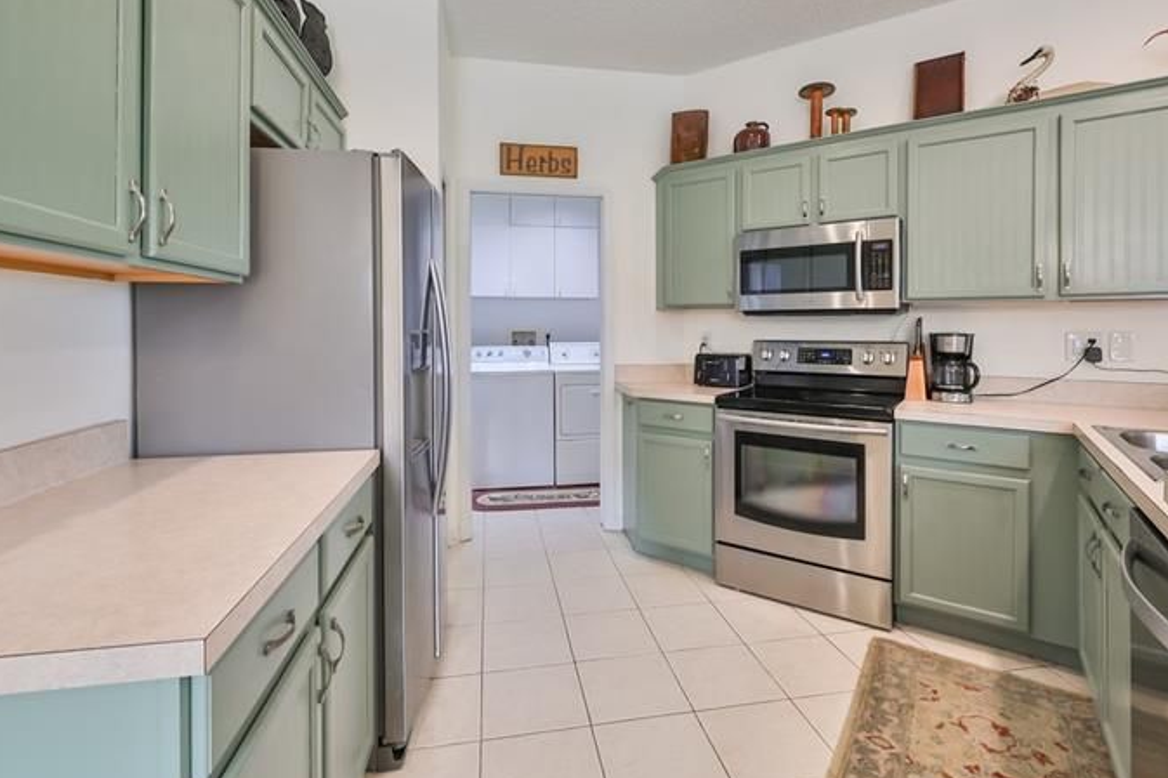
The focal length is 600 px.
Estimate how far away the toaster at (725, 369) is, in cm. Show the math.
Edge pixels: (693, 368), (750, 371)
True span ≈ 30.6 cm
Span in pixels = √((750 − 693)² + (371 − 368)²) = 57 px
Distance from the camera = focal length × true span ÷ span in pixels = 600 × 30.6 ÷ 57 = 322.1 cm
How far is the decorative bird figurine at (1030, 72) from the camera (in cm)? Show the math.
Edge pixels: (1043, 45), (1020, 103)
True span ≈ 25.7 cm
Span in pixels = √((1043 − 1020)² + (103 − 45)²) = 62 px
Distance from the camera = focal length × true span ÷ span in pixels = 600 × 25.7 ÷ 62 = 248.7 cm
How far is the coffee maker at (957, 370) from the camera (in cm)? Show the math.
Edge pixels: (953, 331), (953, 400)
True span ≈ 29.4 cm
Span in pixels = 400 − 331 = 69 px
Distance from the camera = focal length × true span ÷ span in pixels = 600 × 29.4 ÷ 69 = 255.7 cm
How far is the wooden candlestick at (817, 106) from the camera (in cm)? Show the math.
Edge pixels: (826, 80), (811, 139)
True span ≈ 30.1 cm
Span in pixels = √((826 − 811)² + (139 − 80)²) = 61 px
Distance from the camera = focal length × true span ÷ span in pixels = 600 × 30.1 ÷ 61 = 296.1 cm
